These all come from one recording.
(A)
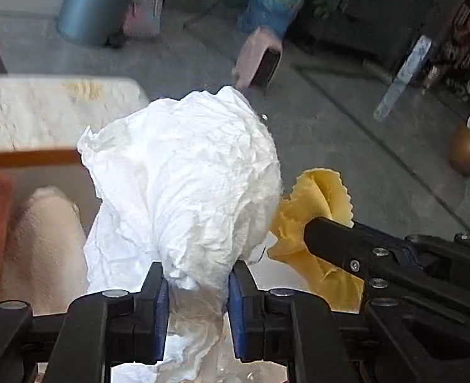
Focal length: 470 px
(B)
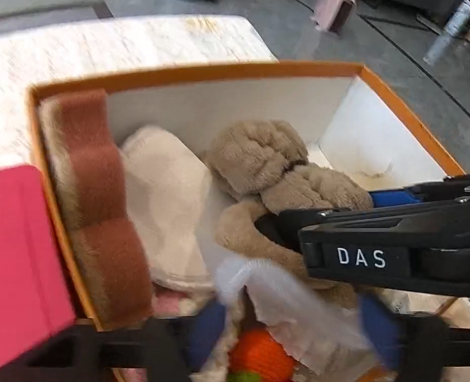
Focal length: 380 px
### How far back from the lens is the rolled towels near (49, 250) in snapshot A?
Somewhere near 26cm.

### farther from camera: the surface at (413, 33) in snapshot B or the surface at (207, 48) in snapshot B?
The surface at (413, 33) in snapshot B is deeper.

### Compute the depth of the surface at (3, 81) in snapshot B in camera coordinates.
Looks like 32cm.

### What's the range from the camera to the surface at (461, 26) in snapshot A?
Around 423cm.

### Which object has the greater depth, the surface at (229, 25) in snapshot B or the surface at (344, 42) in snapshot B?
Looks like the surface at (344, 42) in snapshot B.

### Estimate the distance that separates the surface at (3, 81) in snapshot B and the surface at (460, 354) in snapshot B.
About 41cm.

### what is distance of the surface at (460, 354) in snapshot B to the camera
Looks like 7cm.

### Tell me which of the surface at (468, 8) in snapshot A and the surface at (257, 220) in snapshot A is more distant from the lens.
The surface at (468, 8) in snapshot A is further away.

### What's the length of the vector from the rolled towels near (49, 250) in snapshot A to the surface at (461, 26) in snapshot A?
Around 496cm.

